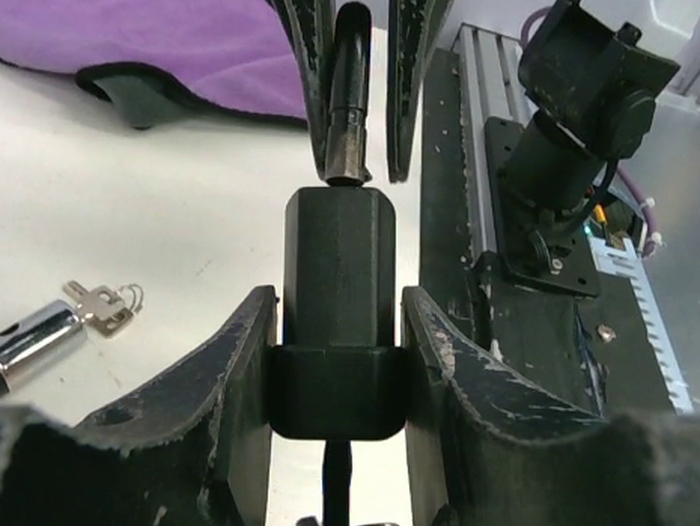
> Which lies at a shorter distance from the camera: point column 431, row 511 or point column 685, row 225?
The nearer one is point column 431, row 511.
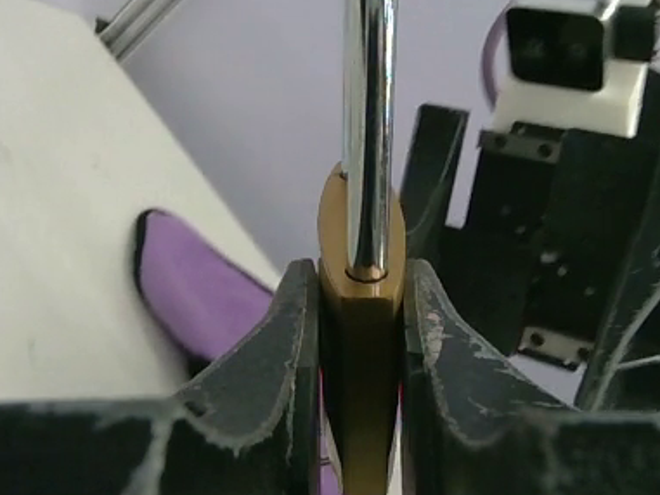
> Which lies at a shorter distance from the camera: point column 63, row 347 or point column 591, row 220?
The nearer one is point column 591, row 220.
